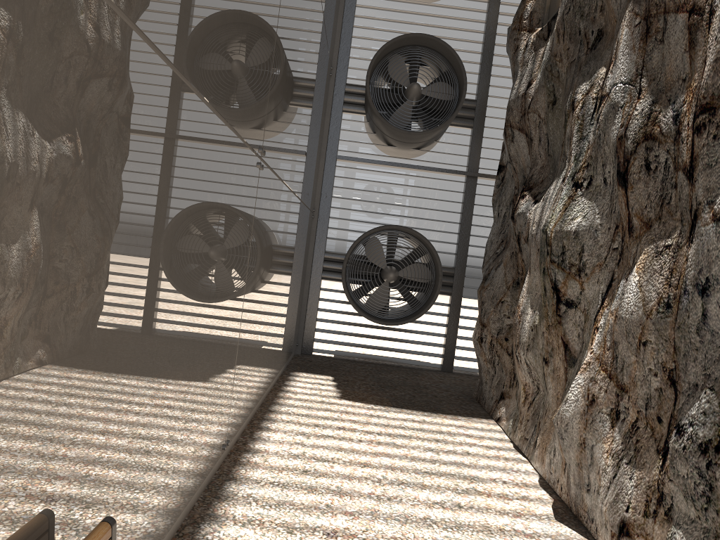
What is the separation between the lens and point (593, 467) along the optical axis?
15.1 feet

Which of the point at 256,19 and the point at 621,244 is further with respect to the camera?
the point at 621,244

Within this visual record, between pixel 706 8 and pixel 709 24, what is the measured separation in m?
0.15

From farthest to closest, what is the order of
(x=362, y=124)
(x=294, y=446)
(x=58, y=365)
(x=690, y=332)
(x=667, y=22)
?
(x=362, y=124) → (x=294, y=446) → (x=667, y=22) → (x=690, y=332) → (x=58, y=365)

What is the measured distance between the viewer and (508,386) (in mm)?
7943

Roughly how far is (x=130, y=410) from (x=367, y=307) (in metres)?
7.68

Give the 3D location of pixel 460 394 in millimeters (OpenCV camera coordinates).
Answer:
(1501, 1869, 9338)

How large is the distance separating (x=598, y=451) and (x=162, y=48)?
12.9 feet

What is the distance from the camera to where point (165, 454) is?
329 centimetres

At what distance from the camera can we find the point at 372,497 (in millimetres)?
4839

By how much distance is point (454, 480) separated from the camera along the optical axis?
5473 millimetres

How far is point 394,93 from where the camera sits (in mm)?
11191

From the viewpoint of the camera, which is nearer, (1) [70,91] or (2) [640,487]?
(1) [70,91]

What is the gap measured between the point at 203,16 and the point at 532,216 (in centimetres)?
505

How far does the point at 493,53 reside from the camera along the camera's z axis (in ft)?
37.1

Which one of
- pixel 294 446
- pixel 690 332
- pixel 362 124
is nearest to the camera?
pixel 690 332

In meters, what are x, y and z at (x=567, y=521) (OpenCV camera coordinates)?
(1.62, 1.96, 4.86)

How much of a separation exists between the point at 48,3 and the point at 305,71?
5.88 metres

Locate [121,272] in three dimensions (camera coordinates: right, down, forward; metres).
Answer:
(-0.90, 0.01, 2.35)

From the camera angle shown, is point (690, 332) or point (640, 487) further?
point (640, 487)

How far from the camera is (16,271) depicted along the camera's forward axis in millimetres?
1624

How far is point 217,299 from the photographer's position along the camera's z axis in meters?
4.08

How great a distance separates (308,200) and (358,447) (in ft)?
15.3
